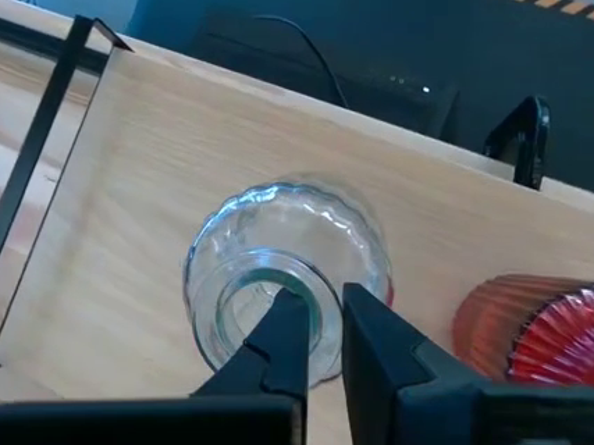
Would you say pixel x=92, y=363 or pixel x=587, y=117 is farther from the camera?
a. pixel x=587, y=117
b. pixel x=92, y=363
a. pixel x=587, y=117
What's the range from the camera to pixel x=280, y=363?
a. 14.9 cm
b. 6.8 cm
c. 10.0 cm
b. 6.8 cm
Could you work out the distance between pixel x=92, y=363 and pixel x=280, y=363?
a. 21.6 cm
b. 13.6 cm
a. 21.6 cm
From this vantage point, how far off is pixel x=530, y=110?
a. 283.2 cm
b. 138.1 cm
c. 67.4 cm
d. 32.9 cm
d. 32.9 cm
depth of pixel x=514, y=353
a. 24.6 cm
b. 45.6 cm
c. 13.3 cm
c. 13.3 cm
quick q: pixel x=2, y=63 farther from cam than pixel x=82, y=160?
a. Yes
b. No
a. Yes
